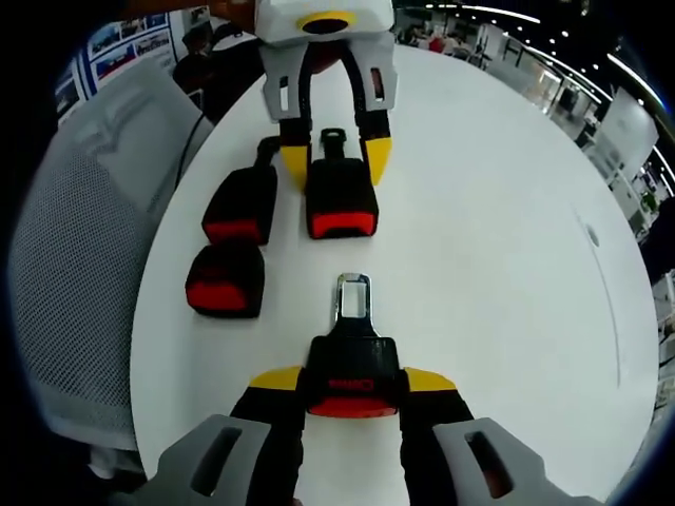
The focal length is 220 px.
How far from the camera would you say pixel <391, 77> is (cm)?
12.5
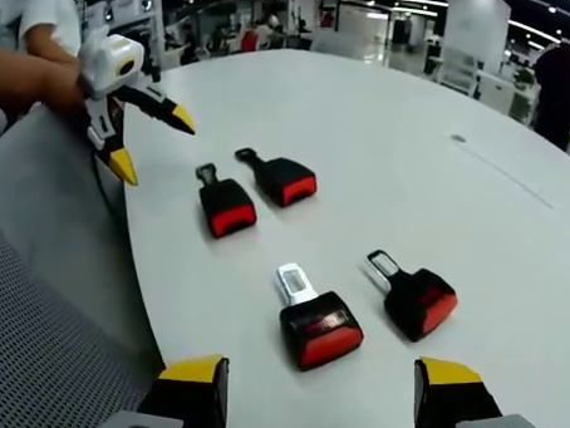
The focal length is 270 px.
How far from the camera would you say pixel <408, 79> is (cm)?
90.8
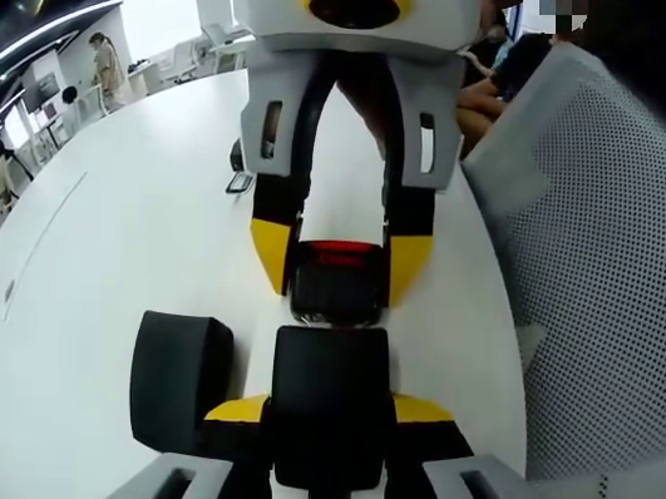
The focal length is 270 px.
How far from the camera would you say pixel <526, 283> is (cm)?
16.6
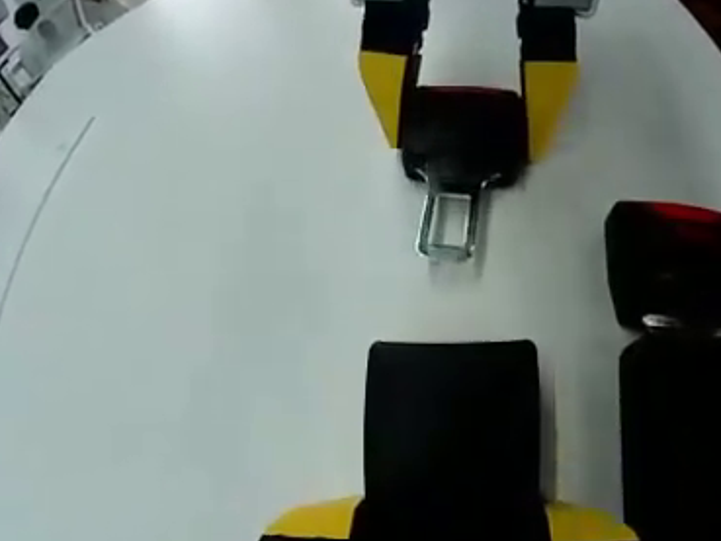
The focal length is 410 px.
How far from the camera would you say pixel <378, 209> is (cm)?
18.5
